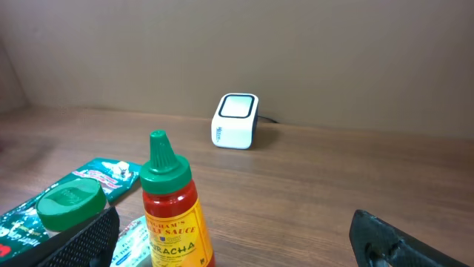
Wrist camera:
* **gripper tip distance to the green packet at (24, 233):** 367 mm
* **finger alignment to the bottle at (180, 239):** Left by 45 mm, then down by 91 mm
* **the package at (132, 248) from fingertips, gripper axes:** Left by 113 mm, then down by 152 mm, then forward by 112 mm
